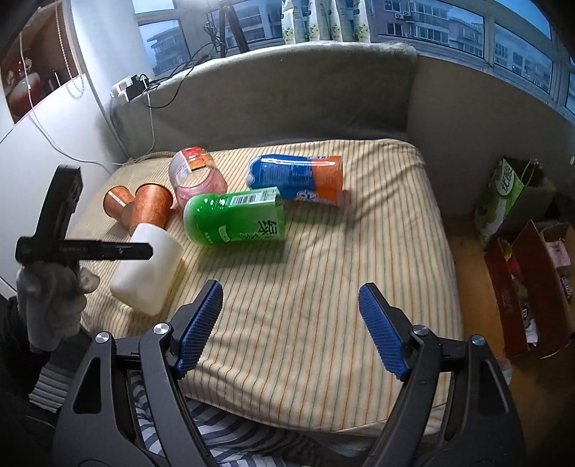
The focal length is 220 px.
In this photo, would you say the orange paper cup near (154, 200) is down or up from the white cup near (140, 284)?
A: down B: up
B
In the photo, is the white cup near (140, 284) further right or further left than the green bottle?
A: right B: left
B
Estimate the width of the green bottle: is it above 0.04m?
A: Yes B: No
A
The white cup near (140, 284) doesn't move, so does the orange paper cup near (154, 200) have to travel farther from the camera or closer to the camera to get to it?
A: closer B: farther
A
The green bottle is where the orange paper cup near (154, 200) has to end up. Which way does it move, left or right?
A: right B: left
A
